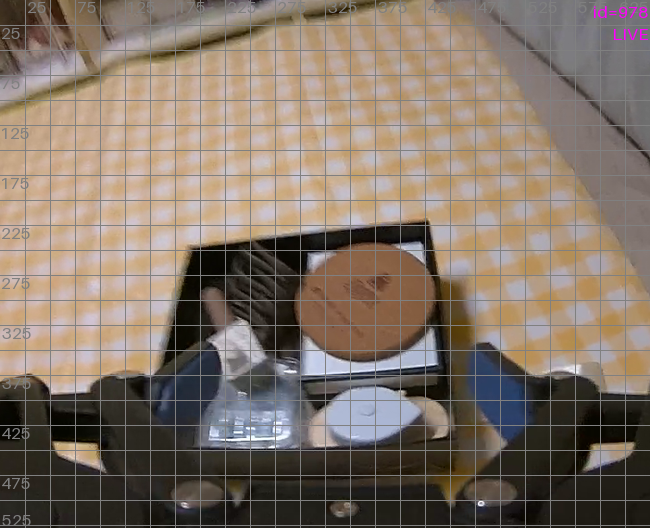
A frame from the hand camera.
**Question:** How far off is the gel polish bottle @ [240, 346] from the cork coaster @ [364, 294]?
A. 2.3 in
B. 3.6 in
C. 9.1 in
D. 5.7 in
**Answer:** B

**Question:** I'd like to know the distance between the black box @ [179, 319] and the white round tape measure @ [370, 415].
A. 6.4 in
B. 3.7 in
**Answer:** A

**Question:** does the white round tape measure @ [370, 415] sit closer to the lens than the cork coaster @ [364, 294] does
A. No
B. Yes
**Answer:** B

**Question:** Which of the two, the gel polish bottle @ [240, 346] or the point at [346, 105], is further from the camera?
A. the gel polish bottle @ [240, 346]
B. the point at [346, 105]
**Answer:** B

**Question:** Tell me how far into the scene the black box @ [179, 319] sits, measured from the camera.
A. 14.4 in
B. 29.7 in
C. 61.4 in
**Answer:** A

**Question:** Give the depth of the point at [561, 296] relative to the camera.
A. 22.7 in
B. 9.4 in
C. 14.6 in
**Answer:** C

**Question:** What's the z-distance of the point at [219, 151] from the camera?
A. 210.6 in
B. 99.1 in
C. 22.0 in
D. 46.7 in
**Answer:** C

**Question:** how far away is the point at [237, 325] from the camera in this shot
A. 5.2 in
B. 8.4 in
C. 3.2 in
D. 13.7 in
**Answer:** D

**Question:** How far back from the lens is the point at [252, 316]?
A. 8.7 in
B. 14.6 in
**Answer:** B

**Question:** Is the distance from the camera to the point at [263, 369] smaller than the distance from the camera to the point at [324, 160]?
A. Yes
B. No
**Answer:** A

